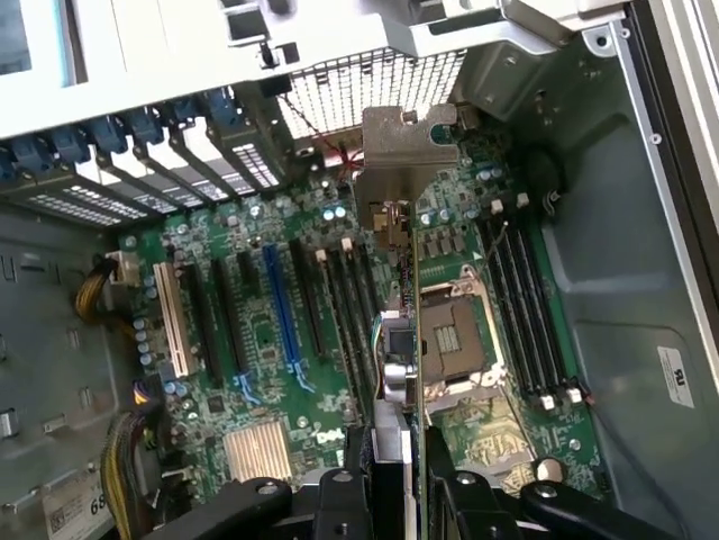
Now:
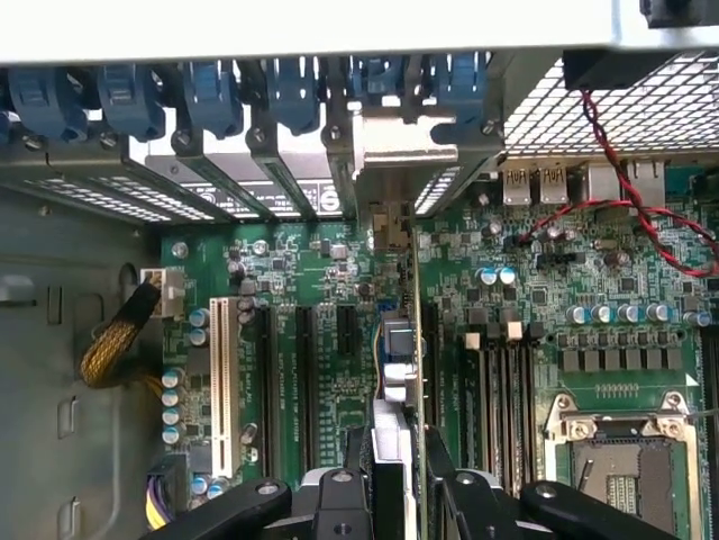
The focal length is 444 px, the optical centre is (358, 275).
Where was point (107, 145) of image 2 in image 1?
[64, 169]
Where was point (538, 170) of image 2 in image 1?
[343, 140]
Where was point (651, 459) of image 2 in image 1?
[460, 311]
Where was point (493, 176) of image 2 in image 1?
[310, 150]
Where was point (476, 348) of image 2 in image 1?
[324, 260]
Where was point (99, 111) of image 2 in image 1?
[57, 153]
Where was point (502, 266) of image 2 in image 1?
[338, 207]
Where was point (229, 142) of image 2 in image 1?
[124, 156]
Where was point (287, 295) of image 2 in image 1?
[205, 256]
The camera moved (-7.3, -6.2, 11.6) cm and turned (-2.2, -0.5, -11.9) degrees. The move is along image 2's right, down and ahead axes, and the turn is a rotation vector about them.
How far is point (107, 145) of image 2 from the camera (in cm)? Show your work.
Match in image 1: (64, 169)
Lens distortion: small
Corrected for the turn = (64, 169) rotated by (2.2, 0.5, 11.9) degrees = (96, 93)
Parallax in y = 93 - 145 = -52 px
Pixels from centre = 93 - 275 = -182 px
Depth = (focal length * move down - pixels from centre * move ahead) / parallax = (444 * (-6.2) - (-182) * 11.6) / (-52) = (-2752.8 - (-2111.2)) / (-52) = -641.6 / (-52) = 12.3 cm
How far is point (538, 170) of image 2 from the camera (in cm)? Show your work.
Match in image 1: (343, 140)
Lens distortion: small
Corrected for the turn = (343, 140) rotated by (2.2, 0.5, 11.9) degrees = (377, 121)
Parallax in x = 377 - 538 = -161 px
Pixels from centre = 377 - 358 = 19 px
Depth = (focal length * move right - pixels from centre * move ahead) / parallax = (444 * (-7.3) - 19 * 11.6) / (-161) = (-3241.2 - 220.4) / (-161) = -3461.6 / (-161) = 21.5 cm
